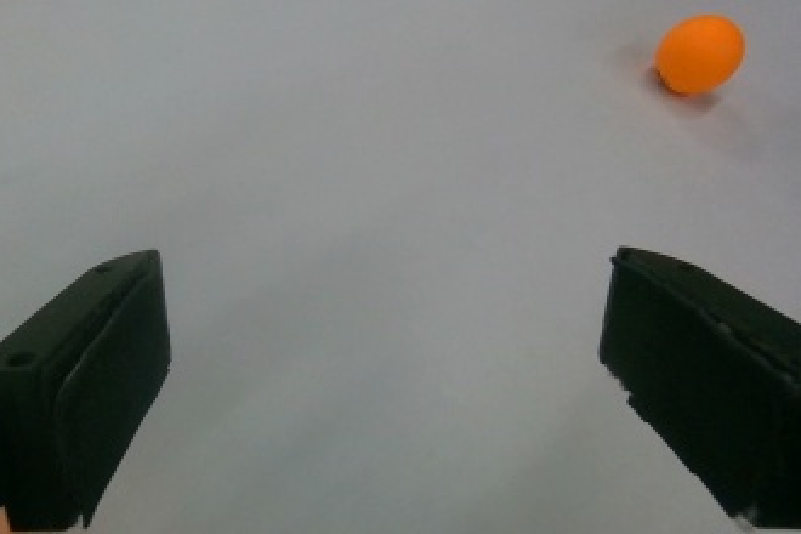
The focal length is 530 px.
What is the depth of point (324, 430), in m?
0.18
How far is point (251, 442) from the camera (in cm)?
17.6
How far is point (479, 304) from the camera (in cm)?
21.3
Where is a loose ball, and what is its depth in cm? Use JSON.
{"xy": [700, 54], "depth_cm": 27.0}
